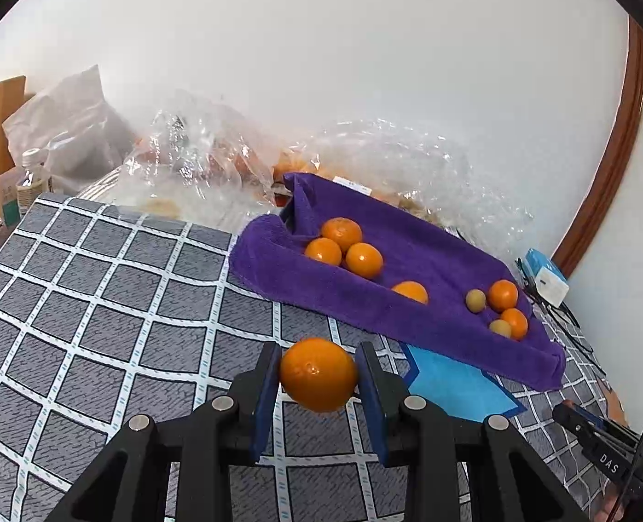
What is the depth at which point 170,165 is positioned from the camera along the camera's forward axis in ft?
0.860

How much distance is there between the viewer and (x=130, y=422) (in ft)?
0.190

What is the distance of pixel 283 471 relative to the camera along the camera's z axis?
0.360 feet

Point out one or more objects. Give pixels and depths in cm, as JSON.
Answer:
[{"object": "grid-pattern cloth", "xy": [91, 289], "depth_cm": 14.6}]

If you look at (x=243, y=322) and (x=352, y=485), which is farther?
(x=243, y=322)

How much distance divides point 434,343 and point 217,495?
20.2cm

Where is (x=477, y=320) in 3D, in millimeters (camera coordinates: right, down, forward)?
(173, 64, 277)

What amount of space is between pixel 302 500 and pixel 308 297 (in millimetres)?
134

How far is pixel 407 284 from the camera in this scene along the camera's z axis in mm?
231

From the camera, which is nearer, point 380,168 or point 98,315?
point 98,315

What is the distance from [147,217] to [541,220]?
0.776 metres

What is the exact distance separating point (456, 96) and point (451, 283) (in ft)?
1.157

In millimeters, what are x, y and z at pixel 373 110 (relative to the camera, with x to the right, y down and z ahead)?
(88, -258, 431)

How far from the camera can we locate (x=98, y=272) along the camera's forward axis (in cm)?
15.9

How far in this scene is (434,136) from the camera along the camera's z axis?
17.67 inches

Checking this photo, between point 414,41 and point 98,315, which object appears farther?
point 414,41

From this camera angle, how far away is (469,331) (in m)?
0.203

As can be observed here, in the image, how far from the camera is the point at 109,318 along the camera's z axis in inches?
5.45
